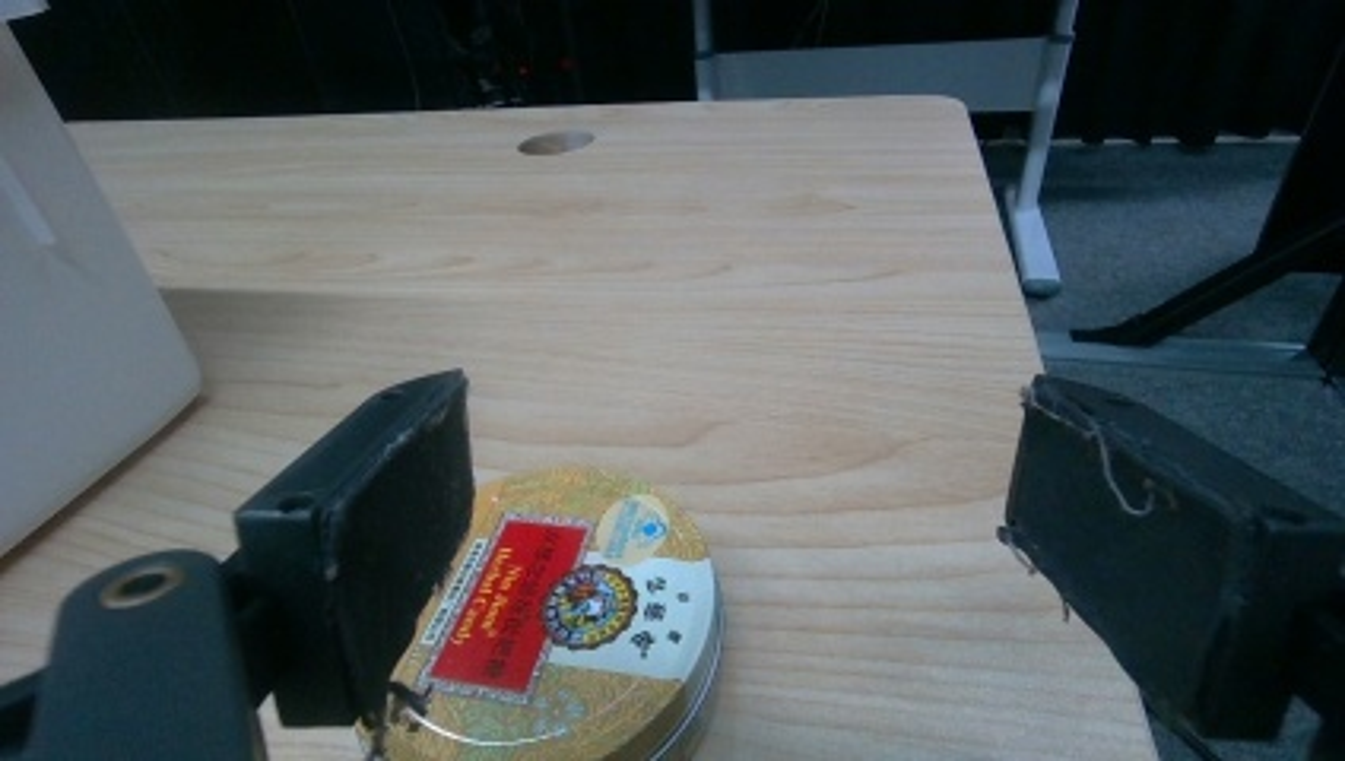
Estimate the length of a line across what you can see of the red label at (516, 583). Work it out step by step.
True size ~ 3.6 cm
Endpoints: (476, 688), (541, 522)
Apparent size = sqrt((541 - 476)**2 + (688 - 522)**2) = 178 px
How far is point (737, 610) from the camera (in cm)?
15.2
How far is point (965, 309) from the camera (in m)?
0.24
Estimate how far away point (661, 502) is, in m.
0.15
